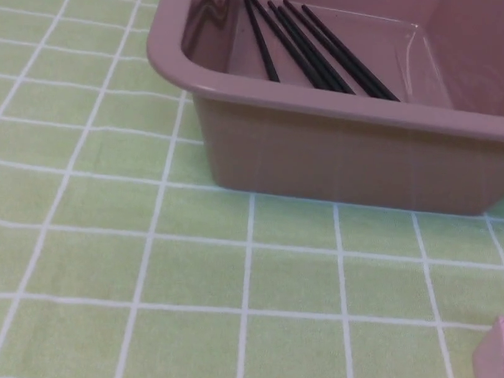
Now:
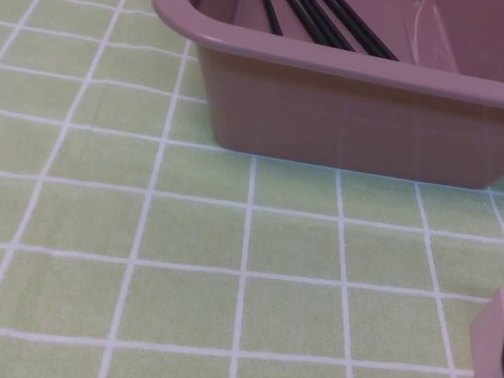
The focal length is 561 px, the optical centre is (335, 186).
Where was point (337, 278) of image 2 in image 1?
[338, 311]
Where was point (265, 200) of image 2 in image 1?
[265, 237]
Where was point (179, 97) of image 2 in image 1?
[178, 140]
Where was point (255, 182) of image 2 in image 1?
[254, 220]
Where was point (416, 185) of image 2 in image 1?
[413, 215]
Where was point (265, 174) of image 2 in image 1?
[263, 211]
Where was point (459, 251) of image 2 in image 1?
[458, 280]
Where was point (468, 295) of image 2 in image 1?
[469, 323]
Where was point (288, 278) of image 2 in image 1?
[289, 314]
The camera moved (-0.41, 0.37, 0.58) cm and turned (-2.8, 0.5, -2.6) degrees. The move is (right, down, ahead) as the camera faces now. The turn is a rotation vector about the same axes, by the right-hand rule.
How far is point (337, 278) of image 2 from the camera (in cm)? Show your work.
Same point in image 1: (338, 311)
Lens distortion: small
With the camera's turn undone = (338, 311) rotated by (2.8, -0.5, 2.6) degrees = (328, 282)
Shift in x = 328 − 337 = -9 px, too small to triangulate
Depth ≈ 26.6 cm
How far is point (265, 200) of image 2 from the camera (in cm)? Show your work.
Same point in image 1: (265, 237)
Lens distortion: small
With the camera's turn undone = (265, 237) rotated by (2.8, -0.5, 2.6) degrees = (259, 206)
Shift in x = 259 − 265 = -6 px, too small to triangulate
Depth ≈ 28.8 cm
